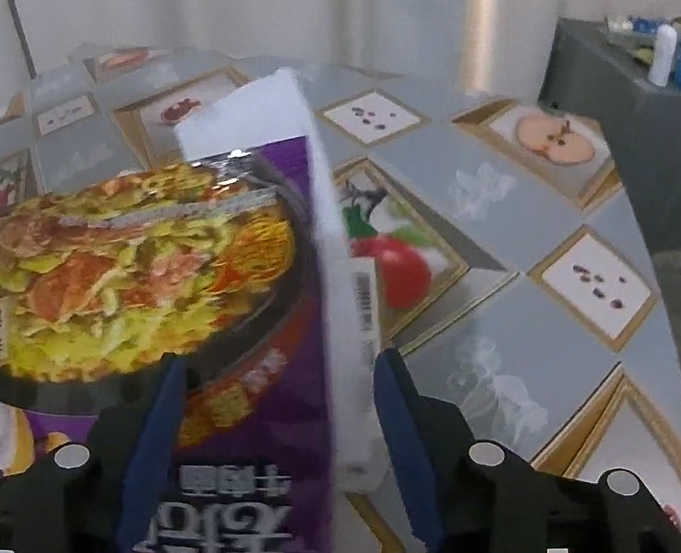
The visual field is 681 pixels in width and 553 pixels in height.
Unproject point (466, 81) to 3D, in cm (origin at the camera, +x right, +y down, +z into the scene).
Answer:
(27.4, -40.4, 91.7)

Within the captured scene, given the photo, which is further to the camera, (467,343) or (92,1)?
(92,1)

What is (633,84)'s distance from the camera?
603mm

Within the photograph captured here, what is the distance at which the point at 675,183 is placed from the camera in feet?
2.53

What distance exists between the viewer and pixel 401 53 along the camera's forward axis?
91.5 cm

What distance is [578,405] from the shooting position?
16.4cm

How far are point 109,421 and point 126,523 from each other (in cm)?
2.4

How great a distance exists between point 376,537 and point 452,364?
2.79 inches

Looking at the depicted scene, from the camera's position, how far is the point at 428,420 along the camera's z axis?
8.8cm

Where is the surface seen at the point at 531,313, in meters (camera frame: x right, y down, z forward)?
(0.083, 0.017, 0.194)

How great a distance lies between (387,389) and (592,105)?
2.583 ft

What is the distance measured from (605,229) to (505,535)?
221 mm

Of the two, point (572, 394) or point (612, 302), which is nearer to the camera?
point (572, 394)

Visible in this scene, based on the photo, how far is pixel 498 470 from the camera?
73 millimetres

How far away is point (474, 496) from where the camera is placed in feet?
0.23

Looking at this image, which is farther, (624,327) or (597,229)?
(597,229)

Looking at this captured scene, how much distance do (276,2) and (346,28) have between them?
0.536 feet

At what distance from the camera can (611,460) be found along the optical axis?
0.487 ft

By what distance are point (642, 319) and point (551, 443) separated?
85 mm

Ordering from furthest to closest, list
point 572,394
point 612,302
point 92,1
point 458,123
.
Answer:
point 92,1 → point 458,123 → point 612,302 → point 572,394

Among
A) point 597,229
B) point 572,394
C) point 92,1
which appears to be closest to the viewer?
point 572,394

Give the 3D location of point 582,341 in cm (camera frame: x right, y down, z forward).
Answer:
(10.5, 2.8, 18.4)

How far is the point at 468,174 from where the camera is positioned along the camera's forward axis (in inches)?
9.82
